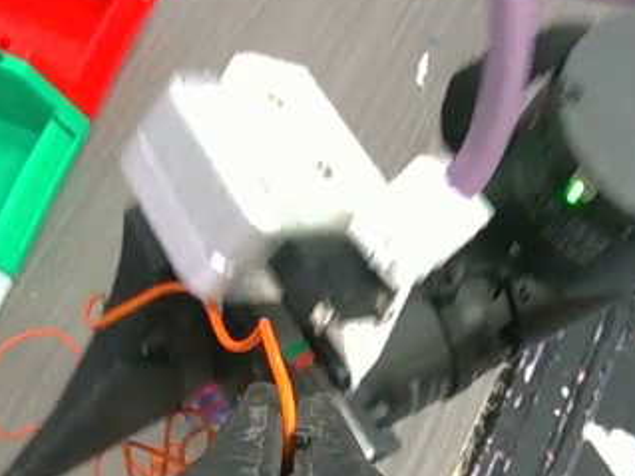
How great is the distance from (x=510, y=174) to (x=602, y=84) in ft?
0.109

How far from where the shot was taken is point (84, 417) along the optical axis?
0.842ft

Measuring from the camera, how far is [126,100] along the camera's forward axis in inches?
24.91

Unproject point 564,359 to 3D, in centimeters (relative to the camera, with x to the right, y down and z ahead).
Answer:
(17.6, 8.7, 61.4)

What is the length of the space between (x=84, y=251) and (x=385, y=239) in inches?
17.74

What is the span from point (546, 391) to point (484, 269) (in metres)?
0.387

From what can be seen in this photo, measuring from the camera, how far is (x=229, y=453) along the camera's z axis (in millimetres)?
105

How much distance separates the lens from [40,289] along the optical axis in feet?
1.881

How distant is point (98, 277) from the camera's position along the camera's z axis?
583 millimetres

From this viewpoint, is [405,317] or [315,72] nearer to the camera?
[405,317]

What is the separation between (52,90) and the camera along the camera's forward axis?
56.0cm

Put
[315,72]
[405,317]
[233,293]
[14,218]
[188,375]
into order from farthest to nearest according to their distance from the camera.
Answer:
[315,72] → [14,218] → [188,375] → [405,317] → [233,293]

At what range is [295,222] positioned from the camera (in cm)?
16.0

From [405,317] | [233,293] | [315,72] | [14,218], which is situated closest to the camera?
[233,293]

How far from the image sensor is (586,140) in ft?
0.623

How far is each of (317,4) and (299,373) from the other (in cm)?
52.3

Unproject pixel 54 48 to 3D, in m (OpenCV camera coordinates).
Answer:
(-0.193, -0.138, 0.636)

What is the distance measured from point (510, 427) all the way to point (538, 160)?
421mm

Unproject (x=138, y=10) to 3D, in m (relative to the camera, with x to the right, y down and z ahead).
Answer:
(-0.129, -0.162, 0.626)

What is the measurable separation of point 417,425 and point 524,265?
0.367 meters

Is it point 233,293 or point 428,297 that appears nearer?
point 233,293

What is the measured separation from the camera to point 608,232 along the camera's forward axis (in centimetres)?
19.9

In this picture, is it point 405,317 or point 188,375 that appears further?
point 188,375
